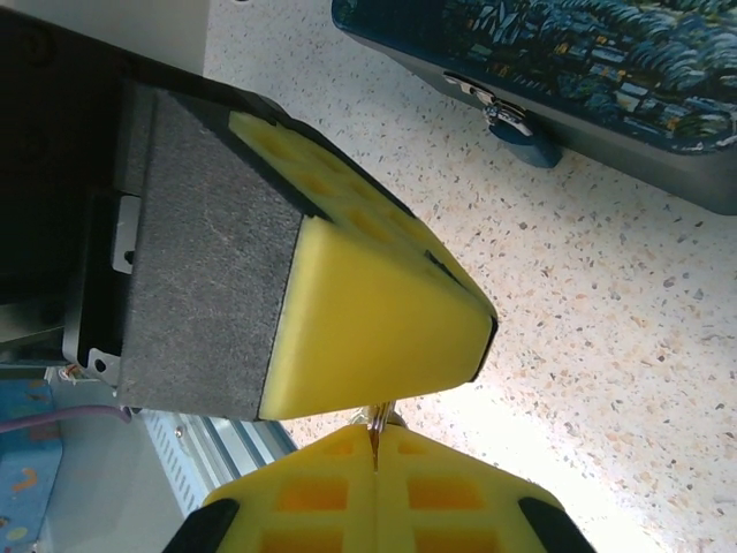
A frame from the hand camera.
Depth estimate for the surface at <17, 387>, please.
69.4 centimeters
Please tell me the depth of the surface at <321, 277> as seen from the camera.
6.5 centimeters
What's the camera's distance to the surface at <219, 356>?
7.3 centimeters
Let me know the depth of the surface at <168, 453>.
41.7 centimeters
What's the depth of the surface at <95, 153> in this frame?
8.5 centimeters
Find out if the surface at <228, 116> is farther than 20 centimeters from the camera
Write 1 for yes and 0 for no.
0
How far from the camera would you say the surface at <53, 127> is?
7.7 centimeters
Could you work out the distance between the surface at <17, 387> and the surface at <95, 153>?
80.8 centimeters
